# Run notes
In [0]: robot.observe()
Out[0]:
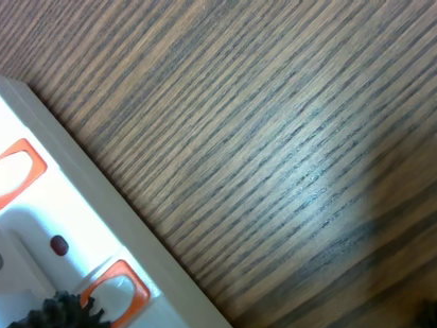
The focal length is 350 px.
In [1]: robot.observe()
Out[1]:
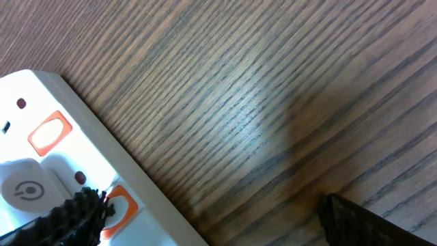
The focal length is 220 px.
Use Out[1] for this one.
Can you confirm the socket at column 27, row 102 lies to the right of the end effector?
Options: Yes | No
No

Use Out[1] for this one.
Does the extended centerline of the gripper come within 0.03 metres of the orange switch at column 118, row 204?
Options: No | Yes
No

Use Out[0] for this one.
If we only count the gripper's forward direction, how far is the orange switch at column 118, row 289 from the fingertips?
0.011 metres

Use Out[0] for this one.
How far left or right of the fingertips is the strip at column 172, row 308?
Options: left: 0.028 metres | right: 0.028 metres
left: 0.028 metres

